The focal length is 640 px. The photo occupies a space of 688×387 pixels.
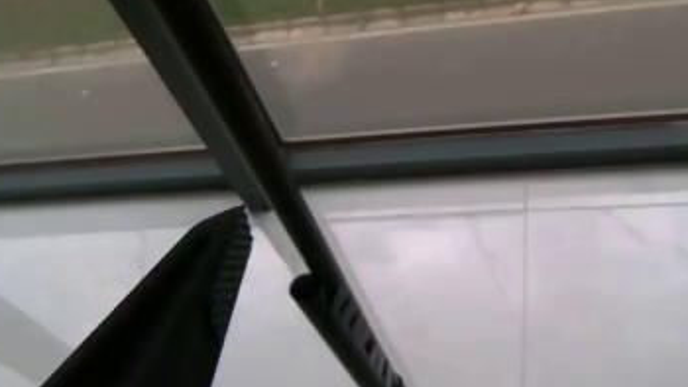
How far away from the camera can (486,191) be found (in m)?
1.325

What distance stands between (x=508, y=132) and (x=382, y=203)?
0.306m

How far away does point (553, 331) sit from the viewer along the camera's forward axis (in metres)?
1.104

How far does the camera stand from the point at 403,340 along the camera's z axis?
1.181 metres

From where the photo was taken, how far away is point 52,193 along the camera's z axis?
163.7cm

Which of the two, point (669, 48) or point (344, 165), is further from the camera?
point (344, 165)

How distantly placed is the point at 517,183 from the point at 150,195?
853 mm

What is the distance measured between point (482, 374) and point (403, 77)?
0.600 metres

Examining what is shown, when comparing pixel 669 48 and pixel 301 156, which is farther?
pixel 301 156

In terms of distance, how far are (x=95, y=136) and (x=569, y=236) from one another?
1.094m

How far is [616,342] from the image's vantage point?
1.055 metres

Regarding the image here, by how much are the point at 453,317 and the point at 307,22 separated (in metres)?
0.617

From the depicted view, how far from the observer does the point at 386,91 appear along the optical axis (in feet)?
4.372

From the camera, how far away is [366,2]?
3.892 ft

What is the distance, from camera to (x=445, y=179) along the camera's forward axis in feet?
4.502

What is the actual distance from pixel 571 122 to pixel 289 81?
586 mm

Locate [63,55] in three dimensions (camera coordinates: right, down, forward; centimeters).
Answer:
(-55.4, -27.4, 140.5)

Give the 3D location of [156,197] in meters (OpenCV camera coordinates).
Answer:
(-0.427, 0.012, 1.571)

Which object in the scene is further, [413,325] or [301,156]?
[301,156]

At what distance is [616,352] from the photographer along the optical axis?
1.046 metres

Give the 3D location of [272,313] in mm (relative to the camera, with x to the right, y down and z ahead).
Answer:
(-138, 240, 1298)
